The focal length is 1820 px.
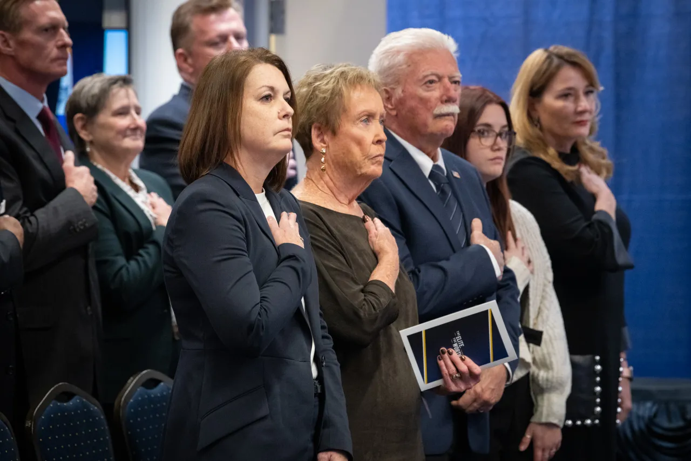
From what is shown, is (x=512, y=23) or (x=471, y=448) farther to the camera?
(x=512, y=23)

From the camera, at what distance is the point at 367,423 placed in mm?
4691

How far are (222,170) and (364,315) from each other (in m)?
0.63

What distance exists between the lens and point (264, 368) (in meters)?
3.94

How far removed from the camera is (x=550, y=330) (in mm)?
6746

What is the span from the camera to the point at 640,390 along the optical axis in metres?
9.81

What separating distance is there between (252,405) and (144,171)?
418 cm

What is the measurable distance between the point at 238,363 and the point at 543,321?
3023mm

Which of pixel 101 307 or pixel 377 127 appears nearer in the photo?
pixel 377 127

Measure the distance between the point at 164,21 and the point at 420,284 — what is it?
587 cm

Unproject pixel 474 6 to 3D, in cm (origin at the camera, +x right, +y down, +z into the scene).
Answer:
(72, -125, 1015)

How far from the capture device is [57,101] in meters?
10.9

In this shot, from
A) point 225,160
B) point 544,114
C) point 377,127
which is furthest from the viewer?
point 544,114

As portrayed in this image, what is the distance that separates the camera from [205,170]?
4184mm

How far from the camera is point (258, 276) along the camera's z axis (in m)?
4.00

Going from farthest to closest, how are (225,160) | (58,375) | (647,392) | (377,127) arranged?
(647,392) > (58,375) > (377,127) > (225,160)

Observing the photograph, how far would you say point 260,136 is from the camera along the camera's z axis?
4137 mm

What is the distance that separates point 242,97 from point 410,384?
1081 millimetres

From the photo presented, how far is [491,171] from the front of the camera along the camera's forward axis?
22.1 feet

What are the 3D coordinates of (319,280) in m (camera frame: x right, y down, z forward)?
(-0.07, 0.13, 4.73)

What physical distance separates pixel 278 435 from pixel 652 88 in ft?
22.1

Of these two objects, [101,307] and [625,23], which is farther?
[625,23]

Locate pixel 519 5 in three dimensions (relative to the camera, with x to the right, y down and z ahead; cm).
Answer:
(98, -126, 1019)
